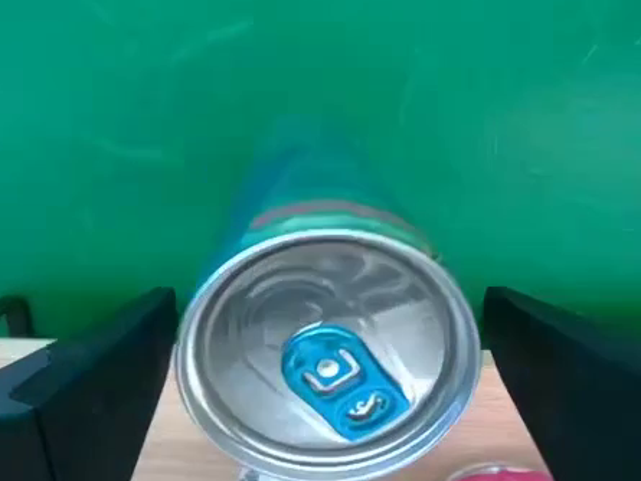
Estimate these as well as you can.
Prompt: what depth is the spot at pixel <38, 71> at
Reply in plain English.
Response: The spot at pixel <38, 71> sits about 18.8 cm away.

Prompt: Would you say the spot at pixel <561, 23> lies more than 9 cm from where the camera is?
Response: Yes.

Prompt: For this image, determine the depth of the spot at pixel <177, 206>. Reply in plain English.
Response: The spot at pixel <177, 206> sits about 21.2 cm away.

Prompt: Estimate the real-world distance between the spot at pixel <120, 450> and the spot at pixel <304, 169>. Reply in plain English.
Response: It comes to 14.8 cm.

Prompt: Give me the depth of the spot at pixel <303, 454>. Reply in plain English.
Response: The camera is 8.8 cm from the spot at pixel <303, 454>.

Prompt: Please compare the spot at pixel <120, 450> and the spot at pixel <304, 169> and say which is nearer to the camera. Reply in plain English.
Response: Going with the spot at pixel <120, 450>.

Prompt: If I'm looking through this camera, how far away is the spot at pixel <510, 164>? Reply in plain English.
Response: Approximately 21.2 cm.

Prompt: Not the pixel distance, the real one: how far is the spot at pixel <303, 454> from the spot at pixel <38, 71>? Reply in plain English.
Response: I'd say 18.8 cm.

